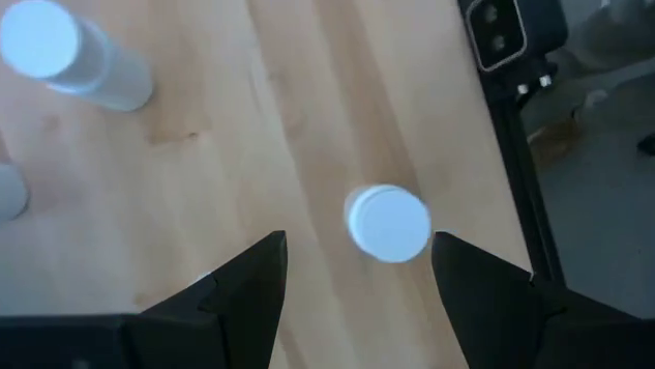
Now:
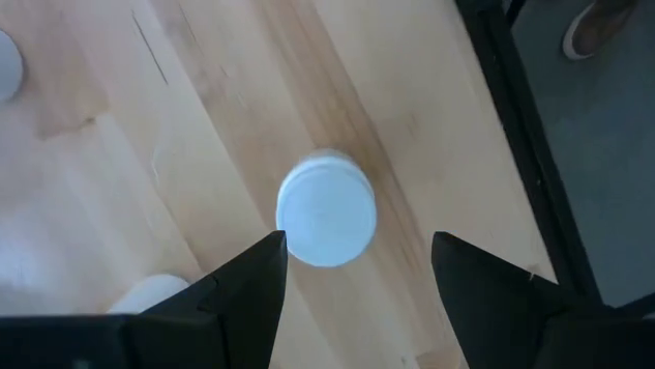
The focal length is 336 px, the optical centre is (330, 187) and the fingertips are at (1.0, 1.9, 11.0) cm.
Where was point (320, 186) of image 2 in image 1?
[389, 204]
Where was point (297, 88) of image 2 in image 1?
[359, 134]
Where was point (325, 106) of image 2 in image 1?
[378, 149]
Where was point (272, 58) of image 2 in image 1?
[344, 109]
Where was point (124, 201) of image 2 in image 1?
[205, 203]
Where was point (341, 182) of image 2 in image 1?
[405, 202]
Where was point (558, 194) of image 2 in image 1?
[543, 223]
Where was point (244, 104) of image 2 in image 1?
[317, 140]
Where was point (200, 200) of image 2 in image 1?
[266, 209]
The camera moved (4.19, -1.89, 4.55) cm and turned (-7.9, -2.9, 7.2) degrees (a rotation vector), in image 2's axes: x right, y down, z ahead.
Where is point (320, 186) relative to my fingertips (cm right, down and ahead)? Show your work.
Same point in image 1: (389, 204)
Lens distortion: small
Without the rotation = (389, 204) rotated by (7.9, 2.9, -7.2) degrees = (406, 149)
Parallax in x = 406 − 320 = 86 px
Pixels from centre = 406 − 330 = 76 px
Depth = (focal length × move right − pixels from centre × move ahead) / parallax = (336 × 4.19 − 76 × 4.55) / 86 = (1407.84 − 345.8) / 86 = 1062.04 / 86 = 12.3 cm
Right of the camera = (x − centre x) × depth / focal length = (320 − 330) × 12.3 / 336 = -0.4 cm
Down from the camera = (y − centre y) × depth / focal length = (186 − 187) × 12.3 / 336 = 0.0 cm
Offset = (right, down, depth) − fingertips = (-0.4, 0.0, 12.3) − (1.0, 1.9, 11.0) = (-1.4, -1.9, 1.3) cm
Is that point where the fingertips would close? no
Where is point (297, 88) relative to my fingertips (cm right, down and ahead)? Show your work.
Same point in image 1: (359, 134)
Lens distortion: small
Without the rotation = (359, 134) rotated by (7.9, 2.9, -7.2) degrees = (367, 80)
Parallax in x = 367 − 297 = 70 px
Pixels from centre = 367 − 330 = 37 px
Depth = (focal length × move right − pixels from centre × move ahead) / parallax = (336 × 4.19 − 37 × 4.55) / 70 = (1407.84 − 168.35) / 70 = 1239.49 / 70 = 17.7 cm
Right of the camera = (x − centre x) × depth / focal length = (297 − 330) × 17.7 / 336 = -1.7 cm
Down from the camera = (y − centre y) × depth / focal length = (88 − 187) × 17.7 / 336 = -5.2 cm
Offset = (right, down, depth) − fingertips = (-1.7, -5.2, 17.7) − (1.0, 1.9, 11.0) = (-2.7, -7.1, 6.7) cm
Is that point where the fingertips would close? no
